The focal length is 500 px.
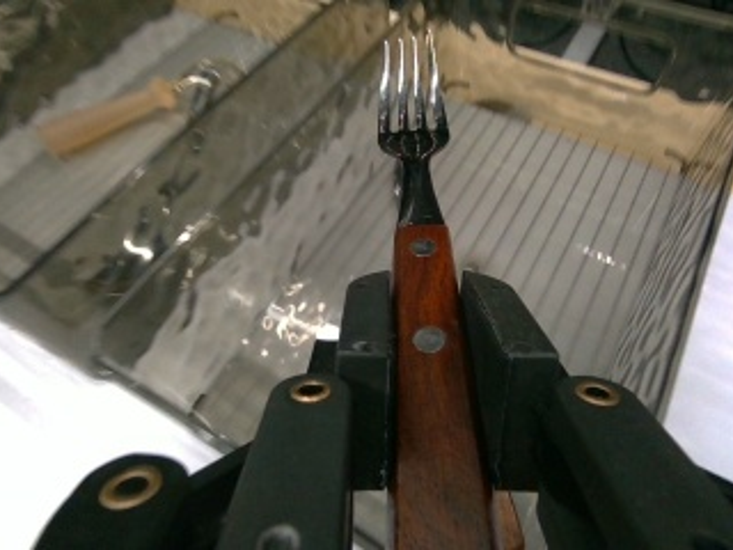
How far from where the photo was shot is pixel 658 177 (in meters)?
0.265

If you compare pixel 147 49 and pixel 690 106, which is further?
pixel 147 49

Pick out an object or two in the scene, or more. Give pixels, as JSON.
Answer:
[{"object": "fork", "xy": [415, 127]}]

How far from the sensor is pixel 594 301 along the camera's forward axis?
229 millimetres

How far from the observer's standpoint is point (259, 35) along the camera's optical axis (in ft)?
1.167

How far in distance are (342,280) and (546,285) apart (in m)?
0.098

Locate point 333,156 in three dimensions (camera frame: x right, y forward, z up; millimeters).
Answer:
(-15, 235, 55)

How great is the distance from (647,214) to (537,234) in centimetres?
5.9

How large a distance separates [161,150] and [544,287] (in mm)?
177

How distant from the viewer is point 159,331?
0.179m

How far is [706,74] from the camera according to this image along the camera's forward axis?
24.3 cm

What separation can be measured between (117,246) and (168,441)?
83 mm

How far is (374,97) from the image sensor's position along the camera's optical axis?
0.245m

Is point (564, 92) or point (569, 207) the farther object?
point (564, 92)

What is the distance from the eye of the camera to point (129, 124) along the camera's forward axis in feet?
1.025

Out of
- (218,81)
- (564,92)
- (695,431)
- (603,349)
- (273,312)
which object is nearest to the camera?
(695,431)

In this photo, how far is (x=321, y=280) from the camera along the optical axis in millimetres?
247

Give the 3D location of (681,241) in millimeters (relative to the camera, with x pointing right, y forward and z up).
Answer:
(124, 193, 13)
